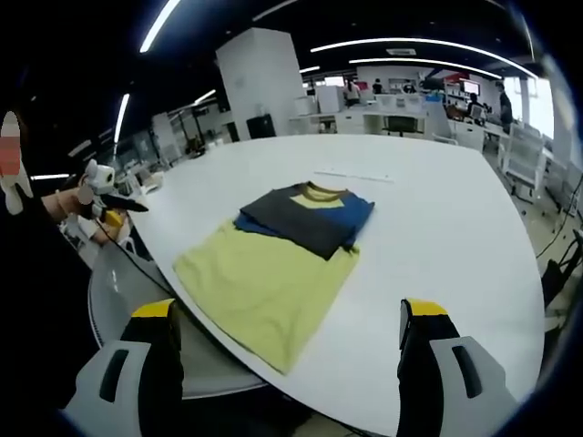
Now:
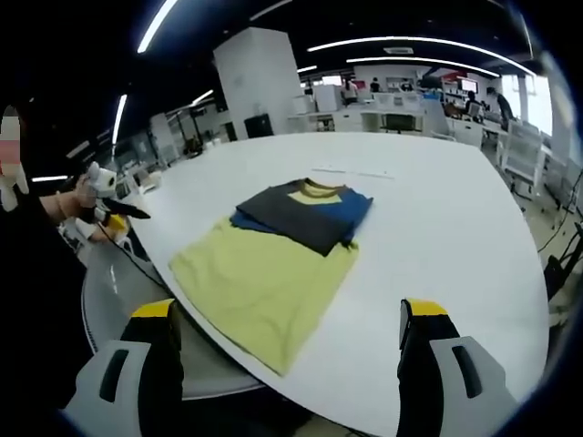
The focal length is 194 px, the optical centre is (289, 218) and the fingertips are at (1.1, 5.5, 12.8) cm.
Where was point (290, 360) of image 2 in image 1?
[292, 359]
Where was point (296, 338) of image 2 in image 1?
[298, 338]
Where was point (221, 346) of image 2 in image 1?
[226, 346]
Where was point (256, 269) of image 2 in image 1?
[259, 271]
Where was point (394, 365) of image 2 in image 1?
[394, 365]
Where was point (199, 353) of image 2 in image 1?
[201, 352]
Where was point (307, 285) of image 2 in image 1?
[309, 288]
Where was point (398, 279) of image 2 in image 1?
[398, 280]
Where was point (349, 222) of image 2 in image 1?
[351, 227]
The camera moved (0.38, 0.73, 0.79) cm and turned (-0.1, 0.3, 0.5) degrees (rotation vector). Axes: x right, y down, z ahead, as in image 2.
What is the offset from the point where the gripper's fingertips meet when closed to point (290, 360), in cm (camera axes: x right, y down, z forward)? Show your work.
Same point in image 1: (292, 359)
Lens distortion: too large to triangulate
Depth by eye ≈ 19.1 cm
Right of the camera ≈ 0.2 cm
Down from the camera ≈ 17.5 cm
From the fingertips = (right, down, depth) - fingertips = (0.2, 17.5, 19.1) - (1.1, 5.5, 12.8) = (-0.9, 12.0, 6.3) cm
Between the fingers? no
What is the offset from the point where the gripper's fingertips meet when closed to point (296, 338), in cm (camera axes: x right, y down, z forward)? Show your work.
Same point in image 1: (298, 338)
Lens distortion: too large to triangulate
Depth by eye ≈ 21.4 cm
Right of the camera ≈ 1.0 cm
Down from the camera ≈ 15.5 cm
From the fingertips = (right, down, depth) - fingertips = (1.0, 15.5, 21.4) - (1.1, 5.5, 12.8) = (-0.1, 10.0, 8.6) cm
Between the fingers? no
